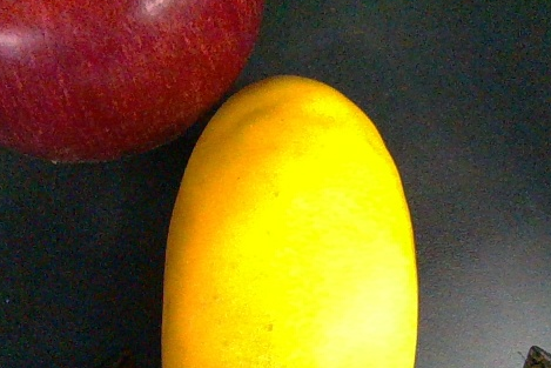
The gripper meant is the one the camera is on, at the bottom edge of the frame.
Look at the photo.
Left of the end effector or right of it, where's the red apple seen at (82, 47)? left
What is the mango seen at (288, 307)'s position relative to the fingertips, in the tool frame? left 0.7cm, up 2.3cm, back 1.2cm
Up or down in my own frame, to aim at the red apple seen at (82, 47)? up
